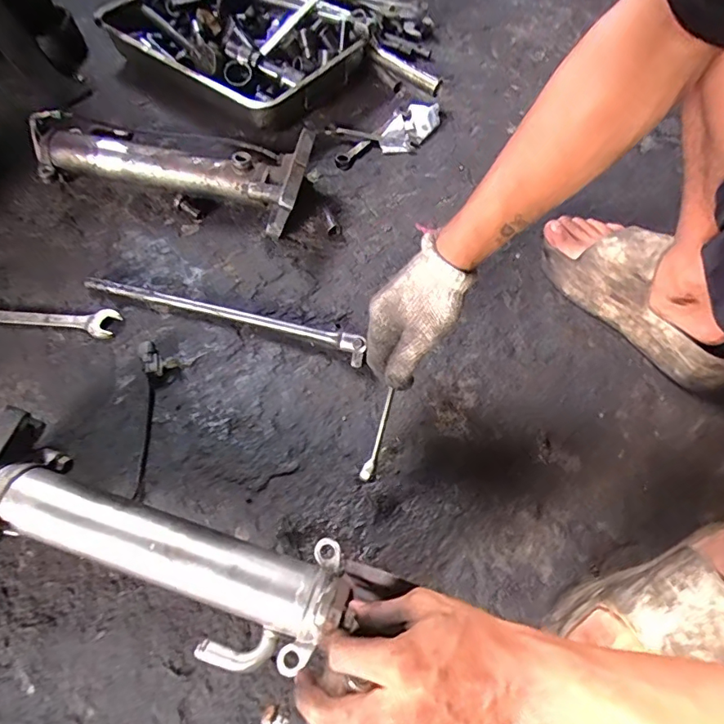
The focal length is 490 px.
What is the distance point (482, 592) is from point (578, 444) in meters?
0.193

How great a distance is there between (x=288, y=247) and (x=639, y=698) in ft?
1.876

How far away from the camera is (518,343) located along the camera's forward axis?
1.960 feet

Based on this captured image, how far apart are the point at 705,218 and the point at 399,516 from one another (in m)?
0.418

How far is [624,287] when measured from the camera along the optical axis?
58.0 centimetres

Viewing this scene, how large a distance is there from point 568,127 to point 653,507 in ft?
1.266

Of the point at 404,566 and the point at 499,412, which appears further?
the point at 499,412

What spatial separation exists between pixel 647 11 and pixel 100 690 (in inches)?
25.79

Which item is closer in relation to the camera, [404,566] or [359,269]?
[404,566]

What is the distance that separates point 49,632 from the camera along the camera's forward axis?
1.375 ft

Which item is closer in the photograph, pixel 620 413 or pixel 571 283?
pixel 620 413

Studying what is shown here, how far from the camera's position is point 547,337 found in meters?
0.606

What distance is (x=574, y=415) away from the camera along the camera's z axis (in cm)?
55.2

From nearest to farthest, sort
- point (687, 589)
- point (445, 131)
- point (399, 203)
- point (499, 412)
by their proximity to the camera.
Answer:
point (687, 589), point (499, 412), point (399, 203), point (445, 131)

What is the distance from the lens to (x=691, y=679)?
0.837 ft

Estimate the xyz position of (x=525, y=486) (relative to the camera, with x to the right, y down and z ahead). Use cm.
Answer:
(17.1, 13.0, 50.8)

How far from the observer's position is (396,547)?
47.2 centimetres

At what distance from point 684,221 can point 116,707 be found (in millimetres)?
687

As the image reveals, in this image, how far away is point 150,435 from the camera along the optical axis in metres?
0.511

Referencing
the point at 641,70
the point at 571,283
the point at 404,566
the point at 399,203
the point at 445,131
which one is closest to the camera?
the point at 641,70

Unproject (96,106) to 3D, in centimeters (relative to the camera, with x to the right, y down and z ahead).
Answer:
(-42.8, -41.2, 78.4)

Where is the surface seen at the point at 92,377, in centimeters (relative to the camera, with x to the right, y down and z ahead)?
(-30.0, 1.7, 54.2)

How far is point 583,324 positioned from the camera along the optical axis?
0.623 m
